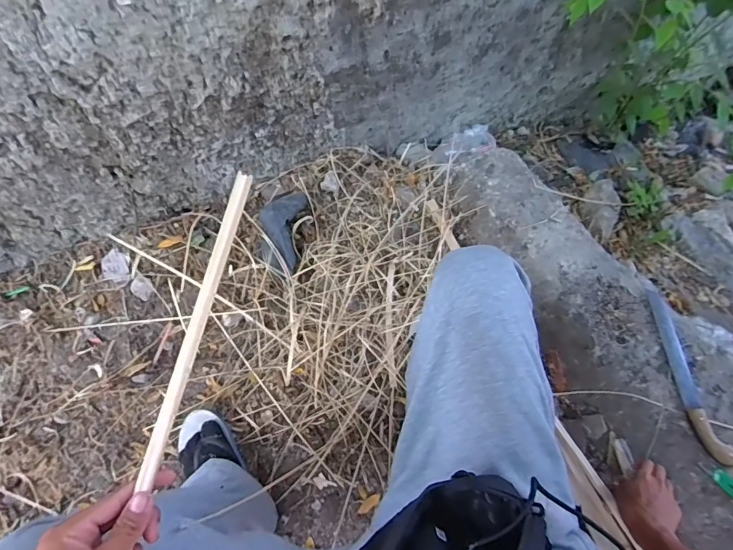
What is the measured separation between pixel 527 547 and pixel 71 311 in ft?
3.02

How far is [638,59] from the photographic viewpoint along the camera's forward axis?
133.9cm

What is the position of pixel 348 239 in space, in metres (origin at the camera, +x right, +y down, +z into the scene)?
(-0.040, -0.080, 0.982)

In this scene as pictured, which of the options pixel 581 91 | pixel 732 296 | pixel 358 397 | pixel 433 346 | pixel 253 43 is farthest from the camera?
pixel 581 91

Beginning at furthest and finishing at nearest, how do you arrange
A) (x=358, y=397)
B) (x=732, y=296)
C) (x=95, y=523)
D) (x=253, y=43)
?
(x=732, y=296), (x=358, y=397), (x=253, y=43), (x=95, y=523)

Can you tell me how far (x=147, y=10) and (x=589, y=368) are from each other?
0.96 metres

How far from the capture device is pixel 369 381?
88.1 centimetres

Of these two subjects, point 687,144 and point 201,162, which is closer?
point 201,162

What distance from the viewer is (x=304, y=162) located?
1040mm

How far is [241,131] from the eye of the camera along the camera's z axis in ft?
2.95

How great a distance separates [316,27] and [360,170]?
0.35 metres

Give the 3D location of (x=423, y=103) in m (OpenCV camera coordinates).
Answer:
(0.146, -0.434, 1.094)

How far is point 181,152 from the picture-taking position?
0.87 m

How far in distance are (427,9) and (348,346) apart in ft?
2.35

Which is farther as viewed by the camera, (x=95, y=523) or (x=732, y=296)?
(x=732, y=296)

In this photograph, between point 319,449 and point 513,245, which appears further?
point 513,245

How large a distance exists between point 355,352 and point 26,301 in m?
0.67

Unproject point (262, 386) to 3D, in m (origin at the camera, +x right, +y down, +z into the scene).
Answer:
(-0.208, 0.226, 0.885)

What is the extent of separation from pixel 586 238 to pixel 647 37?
782mm

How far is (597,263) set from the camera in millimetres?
890

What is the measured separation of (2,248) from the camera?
2.831 ft

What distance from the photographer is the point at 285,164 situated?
1.03 metres

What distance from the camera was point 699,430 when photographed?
2.366ft
